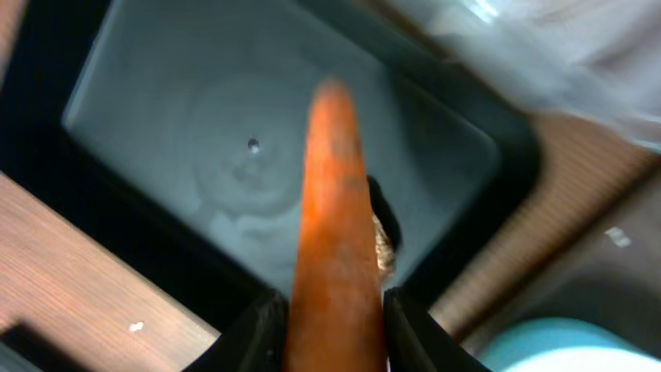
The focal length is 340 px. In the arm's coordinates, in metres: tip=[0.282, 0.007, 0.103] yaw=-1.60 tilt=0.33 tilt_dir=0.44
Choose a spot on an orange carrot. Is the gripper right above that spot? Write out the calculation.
Orange carrot: at (336, 342)
Where the gripper would land: (329, 305)
Offset right in the picture ≈ 0.005 m
Offset up in the picture ≈ 0.001 m
Picture right, in the arm's axes = (cos(yaw), sin(yaw)) = (cos(-1.60), sin(-1.60)) = (-0.029, -1.000)
Picture up, in the arm's axes = (-sin(yaw), cos(yaw)) = (1.000, -0.029)
Move = offset right × picture right + offset up × picture up = 0.005 × (-0.029, -1.000) + 0.001 × (1.000, -0.029) = (0.001, -0.005) m
Target = tip + move = (0.282, 0.007) + (0.001, -0.005) = (0.283, 0.002) m
Distance to move = √(0.001² + (-0.005)²) = 0.005 m
Lined up (within 0.02 m)? 0.005 < 0.02, so yes
